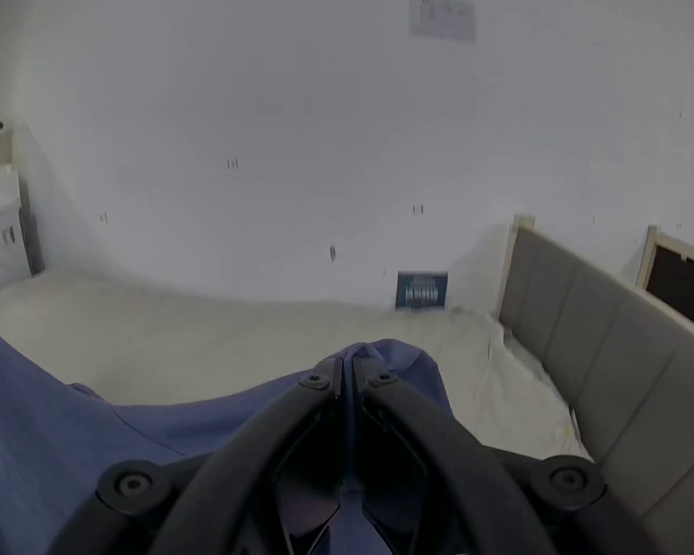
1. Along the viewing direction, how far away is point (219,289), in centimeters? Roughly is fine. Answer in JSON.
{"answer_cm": 106}
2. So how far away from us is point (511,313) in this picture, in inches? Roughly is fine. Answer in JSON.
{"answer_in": 33}
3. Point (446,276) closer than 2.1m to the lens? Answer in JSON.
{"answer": true}
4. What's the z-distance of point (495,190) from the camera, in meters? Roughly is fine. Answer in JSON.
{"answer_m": 0.89}
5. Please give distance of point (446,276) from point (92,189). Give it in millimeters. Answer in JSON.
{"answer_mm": 1463}
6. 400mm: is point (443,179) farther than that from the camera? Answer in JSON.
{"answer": true}
